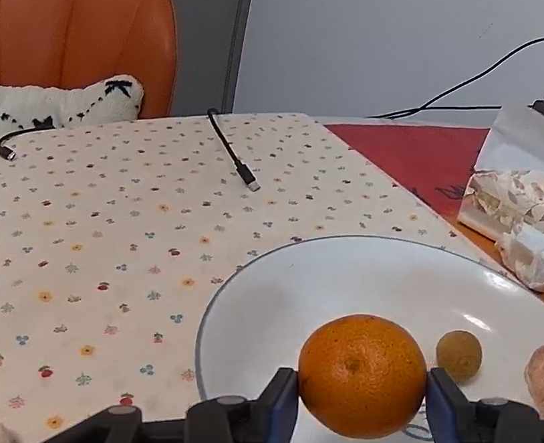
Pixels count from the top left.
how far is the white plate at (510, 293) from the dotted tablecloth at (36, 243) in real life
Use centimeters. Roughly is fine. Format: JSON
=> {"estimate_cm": 31}
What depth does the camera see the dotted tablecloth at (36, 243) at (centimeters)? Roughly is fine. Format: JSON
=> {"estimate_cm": 32}
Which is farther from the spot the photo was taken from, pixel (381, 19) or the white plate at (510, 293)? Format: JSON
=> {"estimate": "pixel (381, 19)"}
